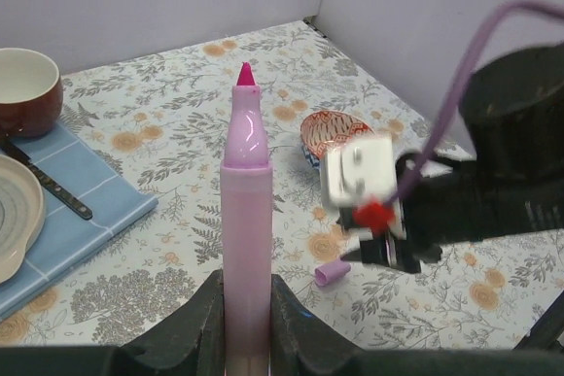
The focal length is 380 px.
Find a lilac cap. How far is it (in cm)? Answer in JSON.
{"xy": [331, 271], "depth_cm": 45.4}
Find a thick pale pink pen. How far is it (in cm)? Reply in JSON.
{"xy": [246, 173], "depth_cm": 9.9}
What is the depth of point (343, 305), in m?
0.452
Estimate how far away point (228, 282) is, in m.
0.114
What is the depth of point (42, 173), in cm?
47.5
